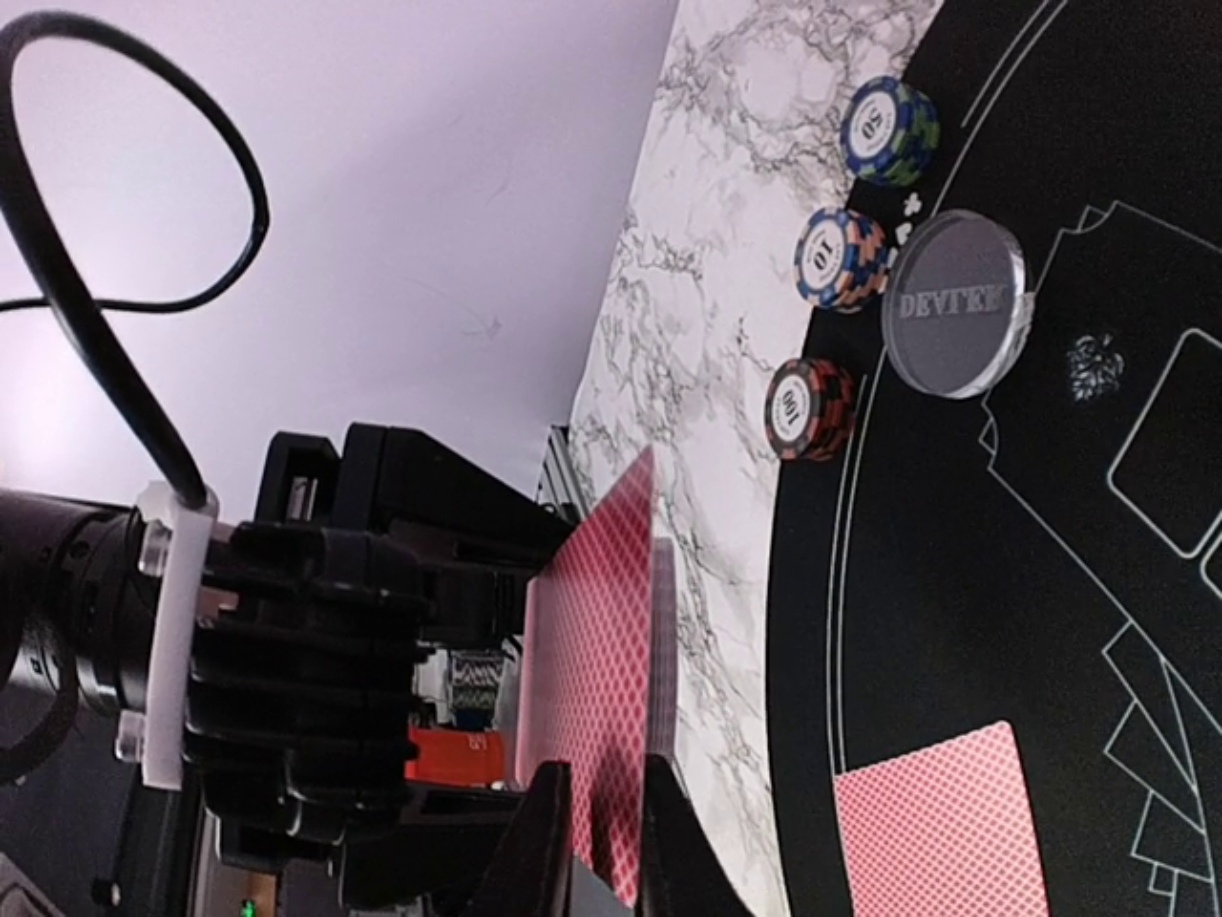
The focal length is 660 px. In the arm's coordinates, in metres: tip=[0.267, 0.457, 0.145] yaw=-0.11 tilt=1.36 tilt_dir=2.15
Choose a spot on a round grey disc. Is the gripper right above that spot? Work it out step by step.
Round grey disc: at (953, 302)
Where the gripper would land: (1070, 708)
Gap right in the picture ≈ -0.005 m
Gap up in the picture ≈ 0.124 m
Picture right, in the arm's axes = (cos(yaw), sin(yaw)) = (cos(-0.11), sin(-0.11)) = (0.994, -0.110)
Picture up, in the arm's axes = (-sin(yaw), cos(yaw)) = (0.110, 0.994)
Move = gap right × picture right + gap up × picture up = -0.005 × (0.994, -0.110) + 0.124 × (0.110, 0.994) = (0.009, 0.124) m
Target = tip + move = (0.267, 0.457) + (0.009, 0.124) = (0.276, 0.581) m
Length of the move = √(0.009² + 0.124²) = 0.124 m
Lined up (within 0.02 m)? 0.124 ≥ 0.02, so no
